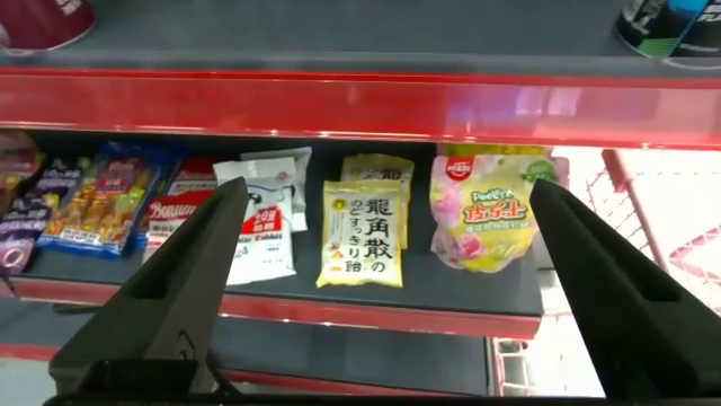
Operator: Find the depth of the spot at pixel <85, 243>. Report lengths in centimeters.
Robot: 61.8 centimetres
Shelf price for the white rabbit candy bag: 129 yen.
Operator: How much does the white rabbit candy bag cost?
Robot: The white rabbit candy bag costs 129 yen.
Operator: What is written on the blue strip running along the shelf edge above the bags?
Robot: That strip is red, not blue, and looks blank.
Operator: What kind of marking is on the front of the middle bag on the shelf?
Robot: It has dark Japanese writing running in vertical columns.
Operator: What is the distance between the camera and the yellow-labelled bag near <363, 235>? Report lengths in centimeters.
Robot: 60.2 centimetres
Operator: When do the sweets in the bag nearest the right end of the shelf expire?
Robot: Can't tell from the photo.
